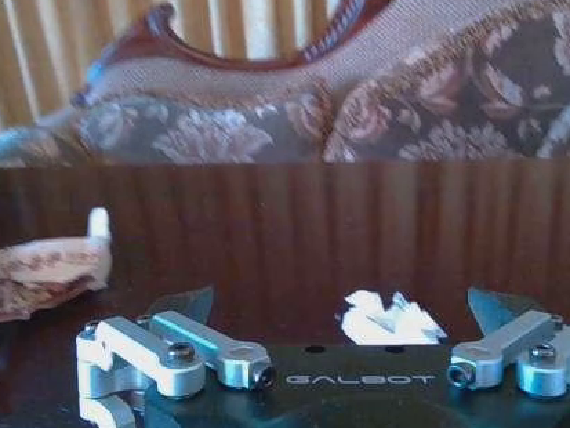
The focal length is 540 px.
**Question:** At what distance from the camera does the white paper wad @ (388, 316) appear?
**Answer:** about 0.29 m

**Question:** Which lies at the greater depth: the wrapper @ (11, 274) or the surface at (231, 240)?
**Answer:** the surface at (231, 240)

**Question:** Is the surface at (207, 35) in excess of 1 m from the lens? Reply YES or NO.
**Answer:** YES

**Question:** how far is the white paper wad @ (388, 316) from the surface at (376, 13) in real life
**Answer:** about 1.42 m

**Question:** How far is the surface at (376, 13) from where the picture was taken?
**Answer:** about 1.53 m

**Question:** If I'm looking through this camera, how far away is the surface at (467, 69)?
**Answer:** about 1.29 m

